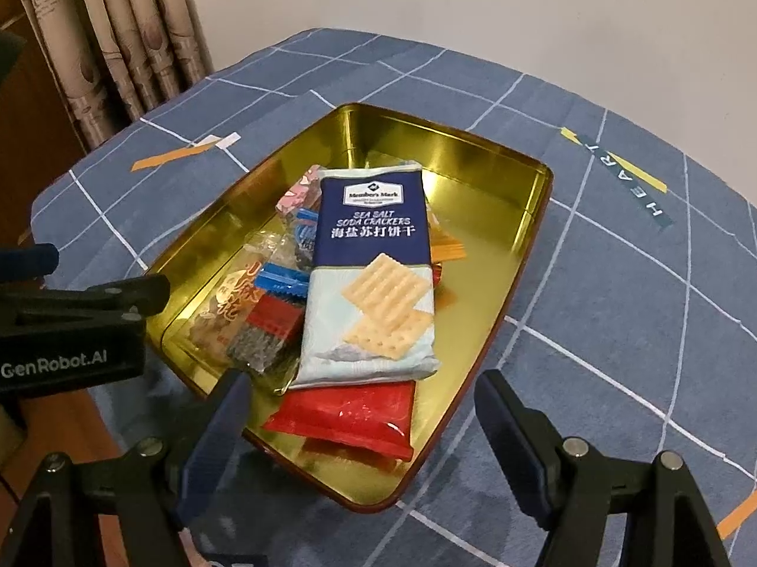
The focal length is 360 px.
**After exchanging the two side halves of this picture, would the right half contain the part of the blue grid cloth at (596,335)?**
No.

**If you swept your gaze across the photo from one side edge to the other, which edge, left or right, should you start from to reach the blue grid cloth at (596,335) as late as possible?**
Left.

